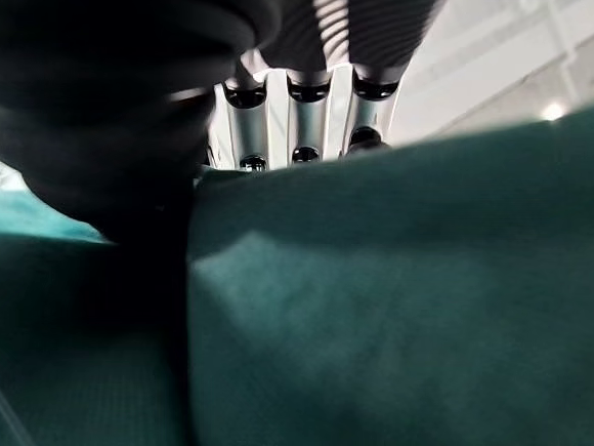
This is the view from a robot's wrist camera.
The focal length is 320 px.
i need the depth for pixel (34, 284)
Measure in cm.

7.6

Compute the depth of pixel (550, 204) in camera coordinates. Measure in cm.

6.4

Estimate depth: pixel (223, 322). Measure in cm.

7.8

What's the distance between pixel (34, 284) and pixel (259, 420)? Measure in cm.

6.4

distance from camera to pixel (268, 407)? Measure in cm.

6.6

For this image, determine the depth of pixel (40, 146). Measure in cm.

6.9

